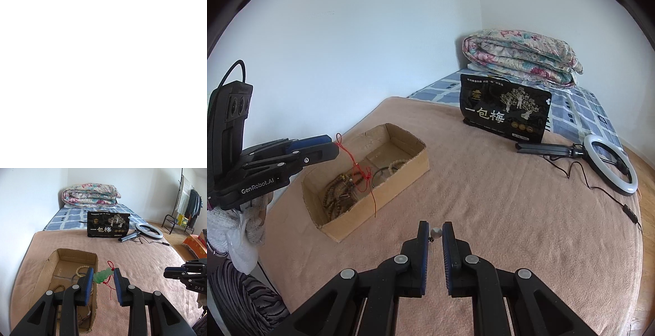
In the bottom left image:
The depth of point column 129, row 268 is 0.36 m.
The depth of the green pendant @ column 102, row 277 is 0.12 m.
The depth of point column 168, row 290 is 0.28 m.
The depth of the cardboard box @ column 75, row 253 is 0.32 m.
